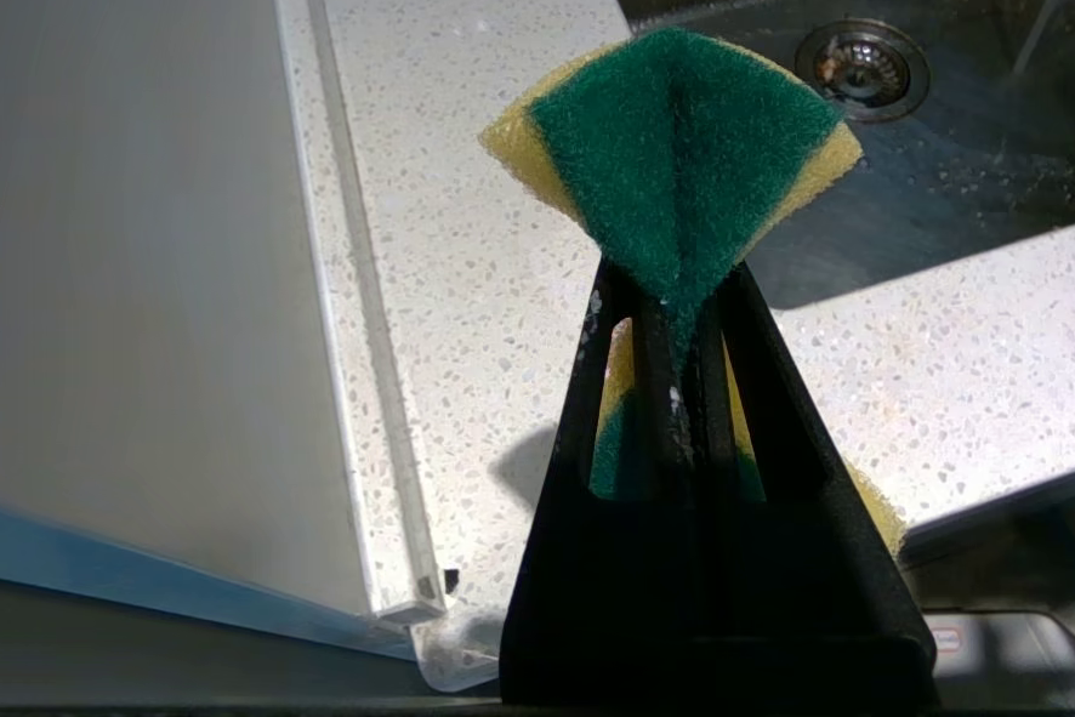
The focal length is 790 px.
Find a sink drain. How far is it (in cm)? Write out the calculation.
Location: (860, 63)
Endpoints: (819, 29), (915, 106)
Size in the image = sqrt((915 - 819)**2 + (106 - 29)**2) = 123 px
True size ~ 11.3 cm
Depth = focal length * true size / size in the image = 790 * 11.3 / 123 = 72.6 cm
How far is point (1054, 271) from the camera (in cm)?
34.5
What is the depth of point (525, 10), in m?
0.44
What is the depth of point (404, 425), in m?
0.32
